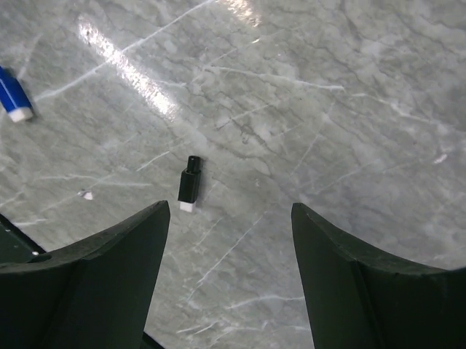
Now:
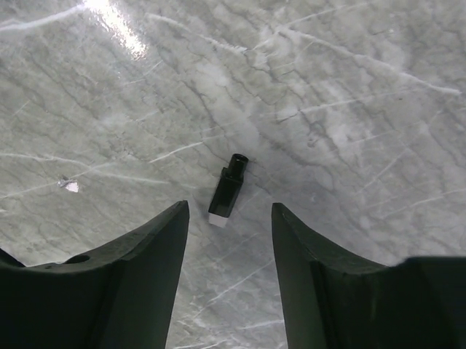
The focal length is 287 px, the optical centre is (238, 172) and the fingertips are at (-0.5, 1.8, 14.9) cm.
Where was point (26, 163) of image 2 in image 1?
[58, 182]
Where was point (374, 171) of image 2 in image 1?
[298, 155]
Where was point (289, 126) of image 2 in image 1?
[226, 131]
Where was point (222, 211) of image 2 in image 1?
[187, 198]
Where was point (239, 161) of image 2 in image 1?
[193, 159]
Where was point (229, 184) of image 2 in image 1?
[189, 177]
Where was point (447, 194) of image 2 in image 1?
[364, 167]
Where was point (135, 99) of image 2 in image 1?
[122, 127]
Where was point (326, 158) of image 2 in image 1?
[259, 151]
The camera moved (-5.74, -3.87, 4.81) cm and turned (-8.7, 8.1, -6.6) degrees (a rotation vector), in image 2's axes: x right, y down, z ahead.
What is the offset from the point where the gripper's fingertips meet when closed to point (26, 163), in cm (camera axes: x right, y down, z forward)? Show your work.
In image 1: (58, 182)
Lens distortion: small
With the camera's turn undone = (58, 182) rotated by (8.7, -8.1, 6.6) degrees = (-5, 111)
Parallax in y = 111 - 163 = -52 px
Pixels from centre = 111 - 172 = -61 px
Depth = (focal length * move down - pixels from centre * move ahead) / parallax = (287 * (-3.87) - (-61) * 4.81) / (-52) = (-1110.69 - (-293.41)) / (-52) = -817.28 / (-52) = 15.7 cm
Right of the camera = (x - centre x) * depth / focal length = (26 - 238) * 15.7 / 287 = -11.6 cm
Down from the camera = (y - centre y) * depth / focal length = (163 - 172) * 15.7 / 287 = -0.5 cm
From the fingertips = (right, down, depth) - fingertips = (-11.6, -0.5, 15.7) - (-0.5, 1.8, 14.9) = (-11.1, -2.3, 0.8) cm
Would closing now pinch that exact spot? no
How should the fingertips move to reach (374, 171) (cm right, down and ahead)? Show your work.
In image 1: (298, 155)
Lens distortion: small
With the camera's turn undone = (298, 155) rotated by (8.7, -8.1, 6.6) degrees = (261, 116)
Parallax in x = 261 - 374 = -113 px
Pixels from centre = 261 - 238 = 23 px
Depth = (focal length * move right - pixels from centre * move ahead) / parallax = (287 * (-5.74) - 23 * 4.81) / (-113) = (-1647.38 - 110.63) / (-113) = -1758.01 / (-113) = 15.6 cm
Right of the camera = (x - centre x) * depth / focal length = (374 - 238) * 15.6 / 287 = 7.4 cm
Down from the camera = (y - centre y) * depth / focal length = (171 - 172) * 15.6 / 287 = -0.1 cm
From the fingertips = (right, down, depth) - fingertips = (7.4, -0.1, 15.6) - (-0.5, 1.8, 14.9) = (7.9, -1.9, 0.7) cm
Would closing now pinch that exact spot? no
